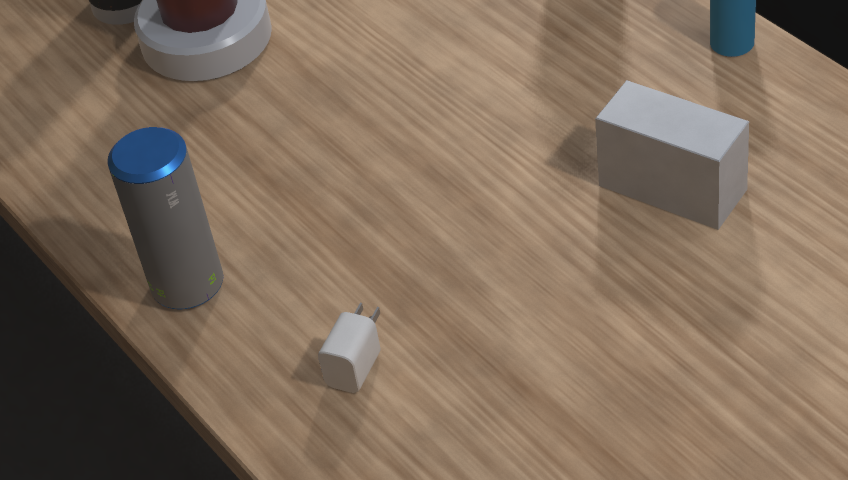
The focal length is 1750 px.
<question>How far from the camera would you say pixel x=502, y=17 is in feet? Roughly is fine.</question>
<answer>approximately 5 ft</answer>
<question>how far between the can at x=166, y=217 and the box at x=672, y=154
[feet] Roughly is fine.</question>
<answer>approximately 1 ft</answer>
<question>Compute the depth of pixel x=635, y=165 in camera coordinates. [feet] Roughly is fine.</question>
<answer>approximately 4 ft</answer>
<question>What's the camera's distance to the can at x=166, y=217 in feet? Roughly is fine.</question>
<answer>approximately 4 ft</answer>
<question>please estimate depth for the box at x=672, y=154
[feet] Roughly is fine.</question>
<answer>approximately 4 ft</answer>
